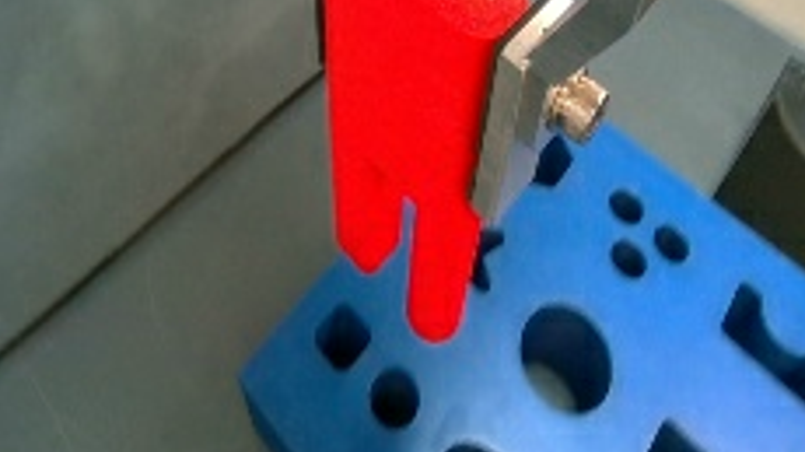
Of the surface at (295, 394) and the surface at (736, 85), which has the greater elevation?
It's the surface at (295, 394).
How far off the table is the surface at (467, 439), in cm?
Its height is 4.9 centimetres.
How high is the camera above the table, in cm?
The camera is at 28.1 centimetres.
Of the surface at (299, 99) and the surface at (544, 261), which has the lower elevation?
It's the surface at (299, 99).
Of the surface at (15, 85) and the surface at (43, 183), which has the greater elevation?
It's the surface at (15, 85).
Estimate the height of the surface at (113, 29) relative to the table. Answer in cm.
It's 6.9 centimetres up.
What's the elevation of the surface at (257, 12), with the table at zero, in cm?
Its height is 4.4 centimetres.
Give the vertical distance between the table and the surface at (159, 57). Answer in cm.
It's 5.2 centimetres up.
